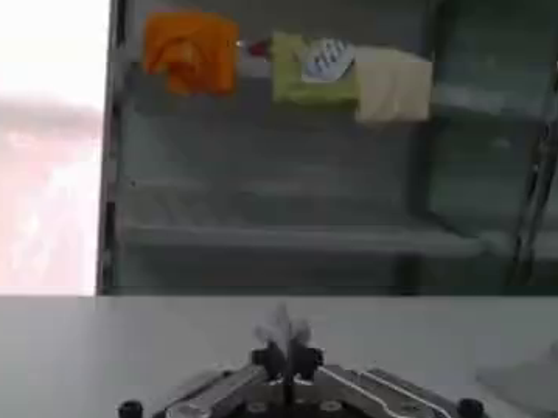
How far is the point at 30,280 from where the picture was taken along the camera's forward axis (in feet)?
4.954

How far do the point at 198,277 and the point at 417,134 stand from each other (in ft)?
2.591

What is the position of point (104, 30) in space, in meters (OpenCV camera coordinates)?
(-0.486, -0.497, 1.422)

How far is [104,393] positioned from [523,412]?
0.320m

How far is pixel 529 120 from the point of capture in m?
1.222

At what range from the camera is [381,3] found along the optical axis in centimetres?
151.8

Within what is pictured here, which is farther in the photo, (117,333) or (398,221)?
(398,221)

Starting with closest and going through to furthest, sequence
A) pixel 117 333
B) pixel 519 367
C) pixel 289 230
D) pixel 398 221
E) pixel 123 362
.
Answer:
pixel 123 362 → pixel 117 333 → pixel 519 367 → pixel 289 230 → pixel 398 221

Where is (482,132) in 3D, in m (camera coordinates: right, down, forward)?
(0.526, -0.196, 1.364)

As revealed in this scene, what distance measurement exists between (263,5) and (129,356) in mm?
1214

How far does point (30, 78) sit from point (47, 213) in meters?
0.387

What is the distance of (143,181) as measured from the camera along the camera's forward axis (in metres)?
1.375

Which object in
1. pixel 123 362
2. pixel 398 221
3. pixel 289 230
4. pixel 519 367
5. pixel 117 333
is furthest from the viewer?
pixel 398 221

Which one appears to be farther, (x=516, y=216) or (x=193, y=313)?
(x=516, y=216)

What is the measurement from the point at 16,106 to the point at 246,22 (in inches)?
26.98

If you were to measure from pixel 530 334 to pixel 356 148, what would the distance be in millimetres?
1037

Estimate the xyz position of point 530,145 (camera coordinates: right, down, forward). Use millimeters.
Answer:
(577, -145, 1211)

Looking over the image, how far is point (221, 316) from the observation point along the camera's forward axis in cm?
50.7

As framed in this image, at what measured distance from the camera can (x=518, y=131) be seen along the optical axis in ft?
4.091

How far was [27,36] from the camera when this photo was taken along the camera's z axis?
1.388 m

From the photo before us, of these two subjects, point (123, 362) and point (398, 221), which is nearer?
point (123, 362)

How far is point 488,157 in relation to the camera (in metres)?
1.332

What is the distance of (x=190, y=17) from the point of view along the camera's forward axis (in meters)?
0.988
